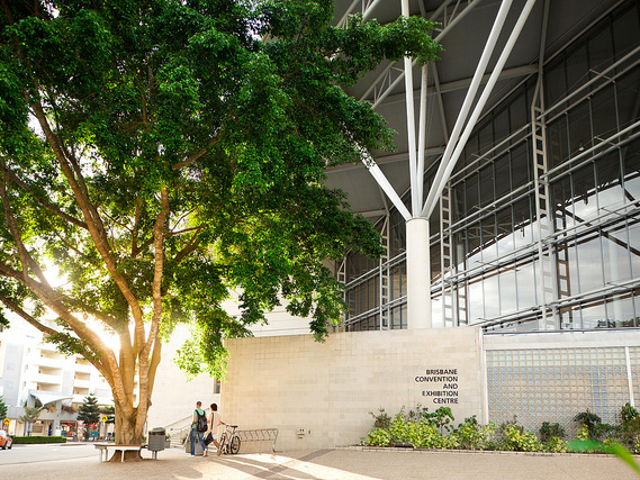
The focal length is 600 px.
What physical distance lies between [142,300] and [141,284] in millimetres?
584

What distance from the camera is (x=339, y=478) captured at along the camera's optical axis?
998cm

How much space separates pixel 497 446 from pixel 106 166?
12.3m

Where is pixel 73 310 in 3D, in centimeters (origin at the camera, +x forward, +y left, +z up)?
(1770, 726, -209)

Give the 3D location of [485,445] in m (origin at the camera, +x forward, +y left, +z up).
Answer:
(14.61, -4.04, -5.03)

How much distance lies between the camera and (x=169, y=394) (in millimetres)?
34339

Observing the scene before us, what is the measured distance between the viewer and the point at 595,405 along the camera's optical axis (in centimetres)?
1453

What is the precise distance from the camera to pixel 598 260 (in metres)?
17.8

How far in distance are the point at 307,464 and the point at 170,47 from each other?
9.21 meters

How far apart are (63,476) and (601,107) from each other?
58.0 feet

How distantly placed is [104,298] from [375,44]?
35.2 feet

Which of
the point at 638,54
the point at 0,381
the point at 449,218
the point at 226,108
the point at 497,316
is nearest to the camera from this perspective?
the point at 226,108

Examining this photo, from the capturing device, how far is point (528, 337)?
1574 centimetres

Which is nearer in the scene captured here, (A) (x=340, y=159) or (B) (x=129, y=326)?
(A) (x=340, y=159)

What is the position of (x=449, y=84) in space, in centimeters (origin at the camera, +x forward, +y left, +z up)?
(2467, -534, 640)

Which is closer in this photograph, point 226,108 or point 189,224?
point 226,108

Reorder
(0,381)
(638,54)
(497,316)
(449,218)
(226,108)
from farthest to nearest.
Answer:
(0,381) → (449,218) → (497,316) → (638,54) → (226,108)

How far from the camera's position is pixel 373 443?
51.4 feet

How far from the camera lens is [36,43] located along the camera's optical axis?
10760 millimetres

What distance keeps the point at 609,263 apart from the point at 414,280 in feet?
18.5

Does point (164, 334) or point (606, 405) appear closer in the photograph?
point (606, 405)

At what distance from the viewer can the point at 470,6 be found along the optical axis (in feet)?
62.9

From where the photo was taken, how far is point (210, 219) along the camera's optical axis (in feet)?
51.4
